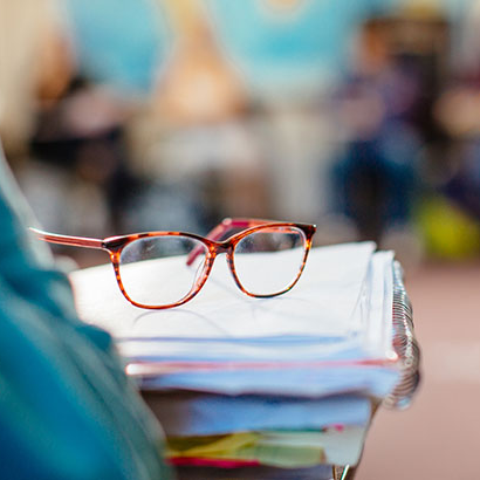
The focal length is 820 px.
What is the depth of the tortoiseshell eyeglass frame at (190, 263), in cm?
58.5
